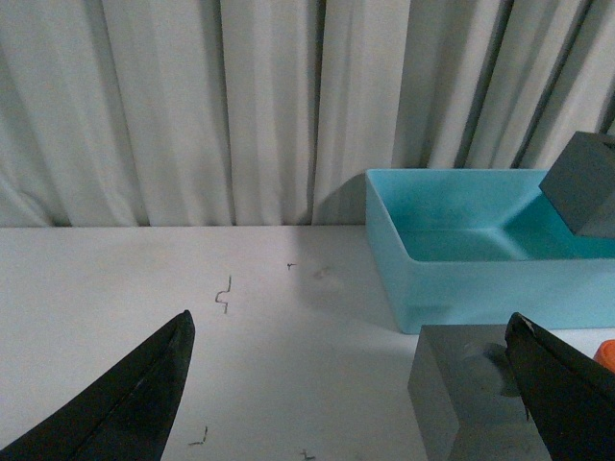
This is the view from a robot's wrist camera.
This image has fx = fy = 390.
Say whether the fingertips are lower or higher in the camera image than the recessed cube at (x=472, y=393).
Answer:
The fingertips are higher in the camera image.
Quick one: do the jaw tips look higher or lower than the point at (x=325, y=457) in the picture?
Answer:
In the picture, the jaw tips appear higher than the point at (x=325, y=457).
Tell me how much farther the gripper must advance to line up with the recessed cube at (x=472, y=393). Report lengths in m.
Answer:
In the pointing direction, the distance still to close between the jaws and the recessed cube at (x=472, y=393) is 0.094 meters.
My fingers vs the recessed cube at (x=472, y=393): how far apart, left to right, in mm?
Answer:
With respect to the gripper tips, the lateral displacement of the recessed cube at (x=472, y=393) is 104 millimeters right.
